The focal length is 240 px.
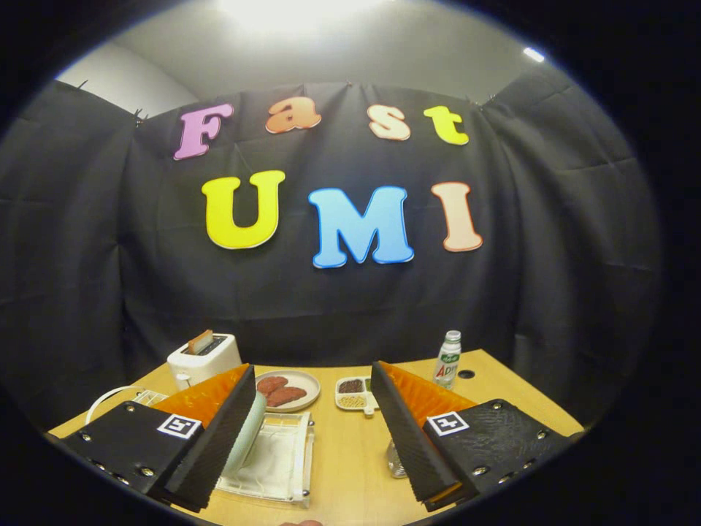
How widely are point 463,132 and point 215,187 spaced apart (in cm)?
113.7

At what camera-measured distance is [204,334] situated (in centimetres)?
53.7

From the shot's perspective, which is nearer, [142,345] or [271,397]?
[271,397]

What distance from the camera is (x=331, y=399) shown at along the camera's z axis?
1.662 ft

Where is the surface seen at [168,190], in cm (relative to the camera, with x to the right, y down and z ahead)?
(-75.0, -37.0, 75.1)

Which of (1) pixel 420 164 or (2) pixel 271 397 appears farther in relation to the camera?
(1) pixel 420 164

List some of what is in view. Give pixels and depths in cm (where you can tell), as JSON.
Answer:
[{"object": "white toaster", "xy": [204, 358], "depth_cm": 41.6}, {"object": "white cable", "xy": [93, 407]}, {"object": "bottle", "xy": [447, 358], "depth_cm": 46.9}, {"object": "clear white dish rack", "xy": [281, 467]}, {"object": "wooden table", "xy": [347, 467]}, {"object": "pale green plate", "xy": [249, 437]}]

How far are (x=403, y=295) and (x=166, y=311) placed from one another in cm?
93.2

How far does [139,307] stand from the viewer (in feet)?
2.328

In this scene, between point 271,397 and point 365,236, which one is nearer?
point 271,397

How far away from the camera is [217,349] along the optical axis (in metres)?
0.479

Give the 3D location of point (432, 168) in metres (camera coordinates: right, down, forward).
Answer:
(0.348, -0.442, 0.874)

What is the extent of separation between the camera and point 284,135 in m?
0.835

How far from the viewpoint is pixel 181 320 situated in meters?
0.740

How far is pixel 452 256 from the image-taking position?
85.4 cm

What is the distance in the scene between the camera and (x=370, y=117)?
86.5 centimetres

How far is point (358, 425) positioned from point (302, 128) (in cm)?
115.4

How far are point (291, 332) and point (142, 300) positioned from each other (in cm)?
67.9
